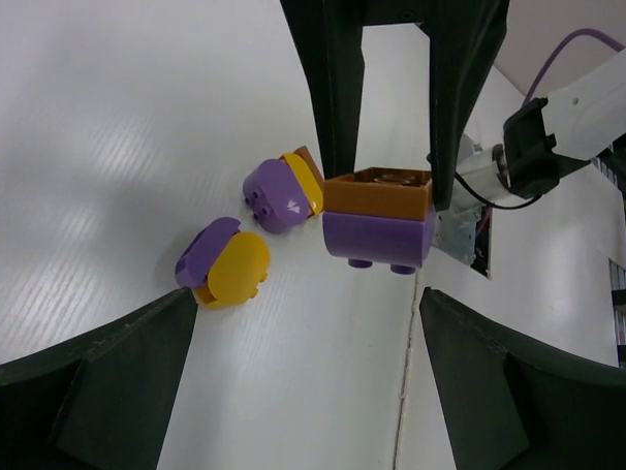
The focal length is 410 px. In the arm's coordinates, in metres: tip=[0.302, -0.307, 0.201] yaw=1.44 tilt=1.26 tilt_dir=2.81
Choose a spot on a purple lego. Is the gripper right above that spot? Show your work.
Purple lego: pixel (277, 201)
Where the gripper would land: (179, 345)
Gap right in the image ≈ 0.062 m
Gap up in the image ≈ 0.120 m
Image right, in the arm's axes = (cos(yaw), sin(yaw)) = (cos(1.44), sin(1.44)) = (0.130, 0.991)
Image up, in the arm's axes = (-sin(yaw), cos(yaw)) = (-0.991, 0.130)
Move = gap right * image right + gap up * image up = 0.062 * (0.130, 0.991) + 0.120 * (-0.991, 0.130) = (-0.111, 0.077) m
Target = tip + move = (0.302, -0.307) + (-0.111, 0.077) = (0.191, -0.230) m
Length of the move = sqrt((-0.111)^2 + 0.077^2) = 0.135 m
Lined up (within 0.02 m)? 0.135 >= 0.02, so no
